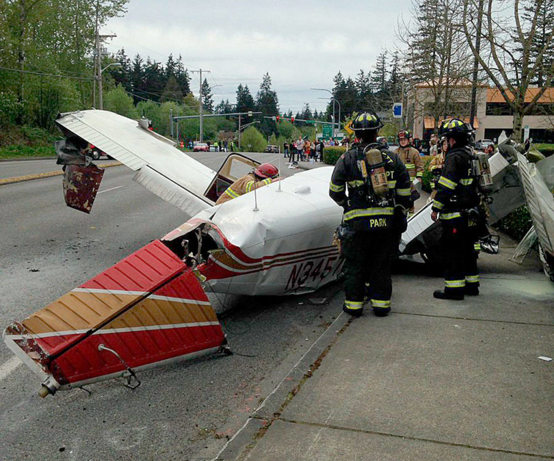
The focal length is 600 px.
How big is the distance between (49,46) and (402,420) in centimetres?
6071

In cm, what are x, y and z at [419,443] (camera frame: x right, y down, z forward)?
(79, 118, 332)

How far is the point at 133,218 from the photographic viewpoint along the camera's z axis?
1254 centimetres

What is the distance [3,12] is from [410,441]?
47.5m

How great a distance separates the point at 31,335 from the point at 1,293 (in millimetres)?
3238

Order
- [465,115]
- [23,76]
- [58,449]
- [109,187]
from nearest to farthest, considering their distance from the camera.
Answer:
1. [58,449]
2. [109,187]
3. [465,115]
4. [23,76]

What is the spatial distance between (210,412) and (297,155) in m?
41.9

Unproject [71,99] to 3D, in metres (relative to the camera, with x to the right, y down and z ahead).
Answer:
(-17.57, -11.18, 51.16)

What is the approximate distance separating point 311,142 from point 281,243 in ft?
132

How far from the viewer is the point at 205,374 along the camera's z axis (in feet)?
14.8

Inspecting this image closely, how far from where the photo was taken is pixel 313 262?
6.36 metres

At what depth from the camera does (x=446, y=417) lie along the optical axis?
3637mm

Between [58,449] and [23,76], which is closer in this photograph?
[58,449]

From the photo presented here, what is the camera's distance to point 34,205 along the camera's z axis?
13797mm

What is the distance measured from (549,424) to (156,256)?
2811 mm

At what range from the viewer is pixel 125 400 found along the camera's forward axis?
4043mm

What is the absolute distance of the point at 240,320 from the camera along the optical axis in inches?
231

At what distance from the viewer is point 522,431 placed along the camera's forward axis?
11.3 ft

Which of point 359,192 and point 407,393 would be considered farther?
point 359,192

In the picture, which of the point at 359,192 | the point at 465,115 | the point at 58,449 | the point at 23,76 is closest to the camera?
the point at 58,449

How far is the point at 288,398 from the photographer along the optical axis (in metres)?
3.94

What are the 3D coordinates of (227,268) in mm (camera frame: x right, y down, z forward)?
(-439, 334, 5305)

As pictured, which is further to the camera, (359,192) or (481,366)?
(359,192)
